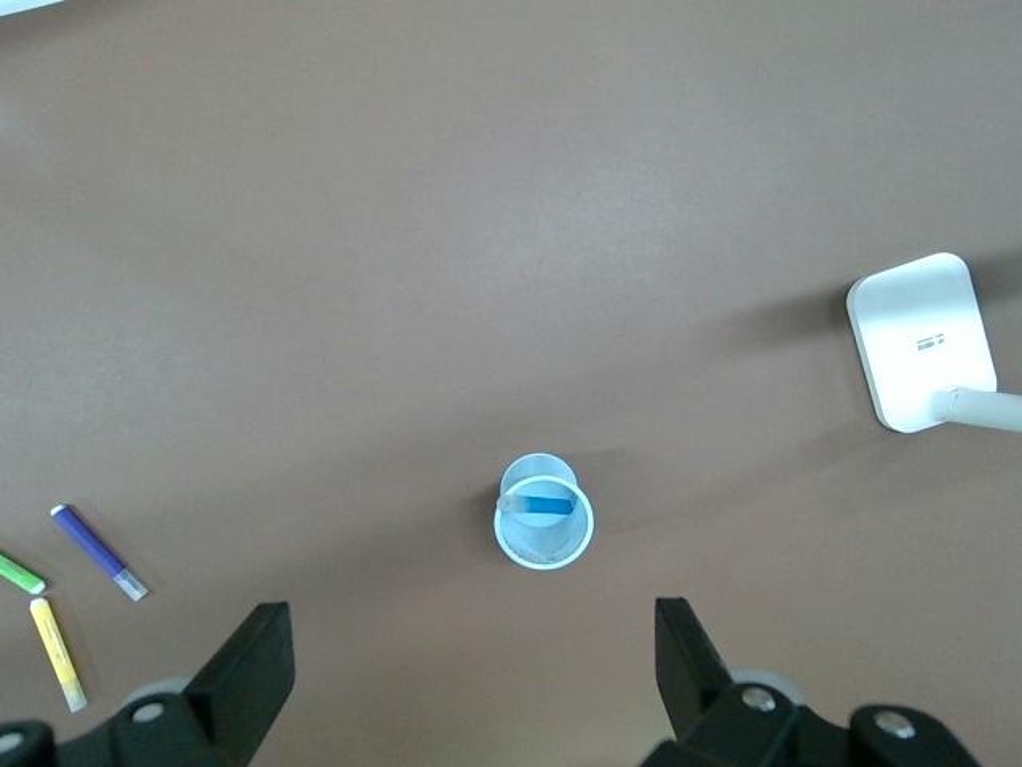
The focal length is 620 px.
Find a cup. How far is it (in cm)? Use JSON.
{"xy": [540, 542], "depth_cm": 61.8}
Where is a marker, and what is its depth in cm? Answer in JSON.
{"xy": [66, 518], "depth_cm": 65.4}
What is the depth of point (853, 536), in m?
0.667
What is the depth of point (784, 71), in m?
0.613
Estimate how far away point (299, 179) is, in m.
0.628
